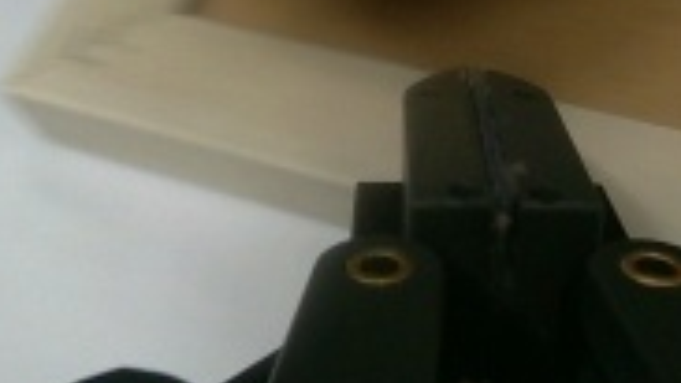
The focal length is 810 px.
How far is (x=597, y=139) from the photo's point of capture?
117 mm

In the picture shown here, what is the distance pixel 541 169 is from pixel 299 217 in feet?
0.195

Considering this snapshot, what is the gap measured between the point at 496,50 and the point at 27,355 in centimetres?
9.3

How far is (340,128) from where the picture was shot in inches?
4.71

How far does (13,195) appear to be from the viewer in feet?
0.490

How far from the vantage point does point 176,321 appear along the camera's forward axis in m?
0.135

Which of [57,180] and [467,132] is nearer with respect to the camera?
[467,132]

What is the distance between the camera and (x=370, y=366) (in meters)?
0.062

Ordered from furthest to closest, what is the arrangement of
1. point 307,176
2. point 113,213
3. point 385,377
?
1. point 113,213
2. point 307,176
3. point 385,377

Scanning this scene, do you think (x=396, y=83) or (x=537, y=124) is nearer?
(x=537, y=124)

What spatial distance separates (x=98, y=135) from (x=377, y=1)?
57 mm

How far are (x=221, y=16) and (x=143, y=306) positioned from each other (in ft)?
0.184

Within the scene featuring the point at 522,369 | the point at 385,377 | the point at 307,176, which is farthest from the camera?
the point at 307,176

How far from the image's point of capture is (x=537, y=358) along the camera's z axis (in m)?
0.081

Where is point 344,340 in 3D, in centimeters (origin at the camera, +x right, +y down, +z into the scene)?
(0.0, 1.2, 6.5)

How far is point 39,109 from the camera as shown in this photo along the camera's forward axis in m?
0.148

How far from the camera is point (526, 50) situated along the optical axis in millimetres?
140

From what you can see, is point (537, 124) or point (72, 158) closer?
point (537, 124)

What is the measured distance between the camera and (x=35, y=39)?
15.5cm

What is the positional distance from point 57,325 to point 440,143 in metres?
0.080

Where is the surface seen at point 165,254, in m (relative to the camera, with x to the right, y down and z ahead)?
(-0.029, 0.010, 0.140)

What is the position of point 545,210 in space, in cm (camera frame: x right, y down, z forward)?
(1.9, 0.2, 7.6)
